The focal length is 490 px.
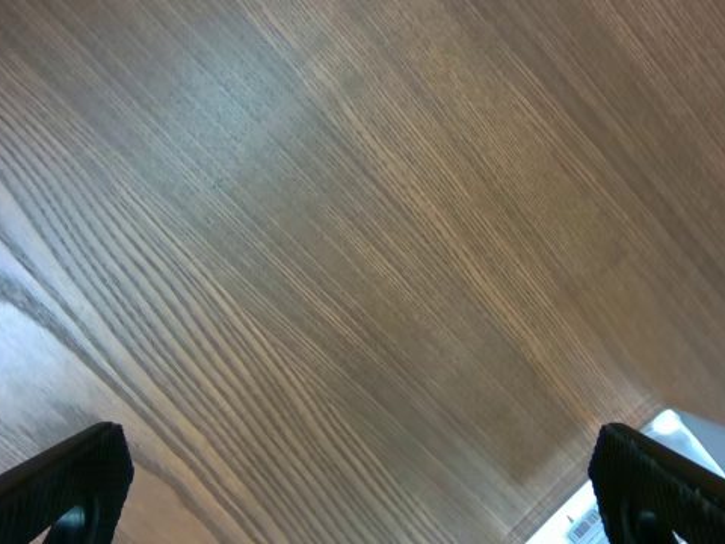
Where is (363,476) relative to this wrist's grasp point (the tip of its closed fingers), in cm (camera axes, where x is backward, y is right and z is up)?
(-22.9, 0.1, -10.2)

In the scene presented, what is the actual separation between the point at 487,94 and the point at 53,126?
0.858 ft

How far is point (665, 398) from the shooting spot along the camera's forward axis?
0.35m

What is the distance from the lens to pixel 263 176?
11.78 inches

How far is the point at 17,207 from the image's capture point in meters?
0.28

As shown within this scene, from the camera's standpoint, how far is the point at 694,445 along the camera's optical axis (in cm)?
33.7

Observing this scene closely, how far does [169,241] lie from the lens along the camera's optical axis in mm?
295

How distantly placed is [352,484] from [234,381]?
0.10 m

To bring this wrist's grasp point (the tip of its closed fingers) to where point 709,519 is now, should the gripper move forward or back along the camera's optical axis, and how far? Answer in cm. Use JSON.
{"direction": "back", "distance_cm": 3.2}

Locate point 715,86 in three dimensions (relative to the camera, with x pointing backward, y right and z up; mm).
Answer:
(-336, 246, 129)

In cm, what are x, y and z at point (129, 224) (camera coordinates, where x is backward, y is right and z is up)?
(-29.1, -13.8, 2.8)

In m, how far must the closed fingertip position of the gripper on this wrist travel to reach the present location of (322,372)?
0.22

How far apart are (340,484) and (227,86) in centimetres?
26.0

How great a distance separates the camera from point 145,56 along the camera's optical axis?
28.4 cm

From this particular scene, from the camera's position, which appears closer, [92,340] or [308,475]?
[92,340]

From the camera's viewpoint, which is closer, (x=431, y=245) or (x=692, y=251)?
(x=431, y=245)

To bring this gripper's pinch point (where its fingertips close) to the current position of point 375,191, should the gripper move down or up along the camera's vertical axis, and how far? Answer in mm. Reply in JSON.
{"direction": "up", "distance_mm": 85}

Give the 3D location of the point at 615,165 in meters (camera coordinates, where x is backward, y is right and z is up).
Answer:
(-0.331, 0.172, 0.072)

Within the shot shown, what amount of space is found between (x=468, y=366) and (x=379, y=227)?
111mm

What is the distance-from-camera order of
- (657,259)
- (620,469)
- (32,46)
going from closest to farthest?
(620,469) → (32,46) → (657,259)

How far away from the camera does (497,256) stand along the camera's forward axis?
12.77 inches

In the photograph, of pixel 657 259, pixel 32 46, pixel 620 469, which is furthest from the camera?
pixel 657 259

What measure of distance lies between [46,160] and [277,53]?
148 mm

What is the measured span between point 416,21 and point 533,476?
0.31 meters

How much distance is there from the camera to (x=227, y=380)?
0.31m

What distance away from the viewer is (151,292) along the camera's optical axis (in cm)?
29.5
